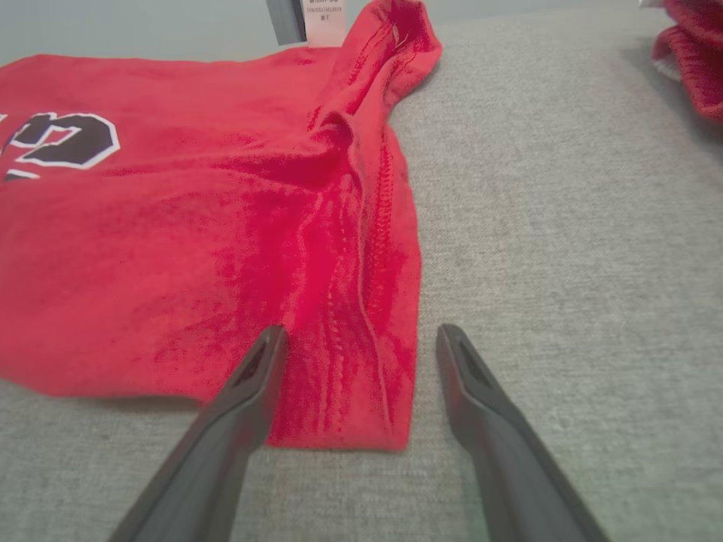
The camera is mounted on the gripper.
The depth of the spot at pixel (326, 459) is 89 millimeters.
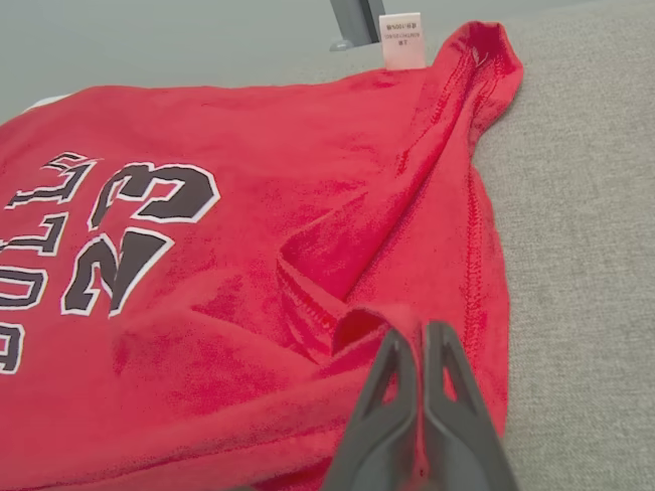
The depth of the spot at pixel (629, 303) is 160 millimeters.
